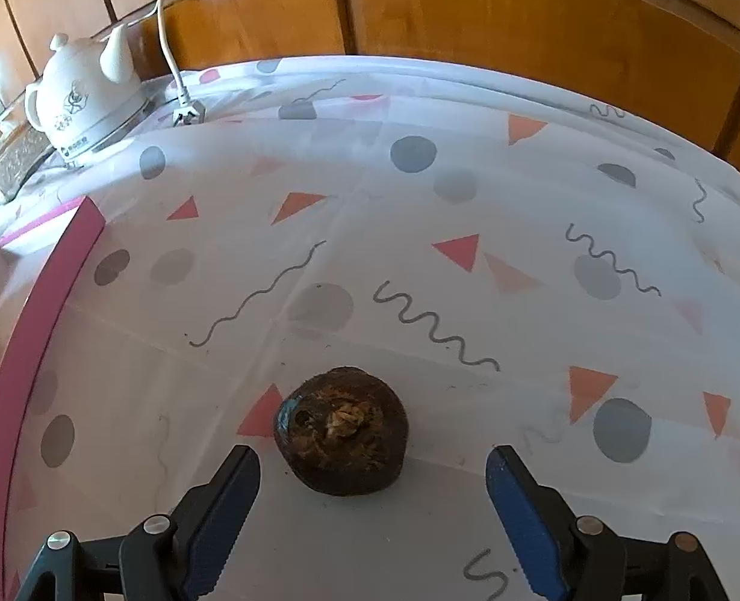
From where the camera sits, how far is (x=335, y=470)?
112 mm

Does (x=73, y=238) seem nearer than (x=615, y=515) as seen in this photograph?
No

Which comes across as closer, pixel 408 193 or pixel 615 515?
pixel 615 515

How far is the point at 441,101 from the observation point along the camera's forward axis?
22.2cm

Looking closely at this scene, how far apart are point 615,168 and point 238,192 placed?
0.25 meters

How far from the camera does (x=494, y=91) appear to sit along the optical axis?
26.6 cm

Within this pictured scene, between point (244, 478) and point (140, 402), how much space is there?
0.10 m

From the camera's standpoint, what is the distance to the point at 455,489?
0.397 feet

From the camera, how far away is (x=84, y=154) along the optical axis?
0.35 meters

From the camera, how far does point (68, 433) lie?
13.9cm

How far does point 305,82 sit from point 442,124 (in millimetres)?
185

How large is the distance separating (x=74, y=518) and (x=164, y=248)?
0.554ft

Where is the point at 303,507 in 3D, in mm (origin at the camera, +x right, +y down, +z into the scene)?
(-25, 76, 120)

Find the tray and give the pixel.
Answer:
(37, 350)

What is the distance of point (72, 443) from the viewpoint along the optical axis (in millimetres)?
136

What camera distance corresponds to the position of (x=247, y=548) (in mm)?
111

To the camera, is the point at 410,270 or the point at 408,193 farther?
the point at 408,193

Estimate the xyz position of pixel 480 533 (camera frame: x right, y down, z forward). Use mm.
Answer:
(41, 83, 110)
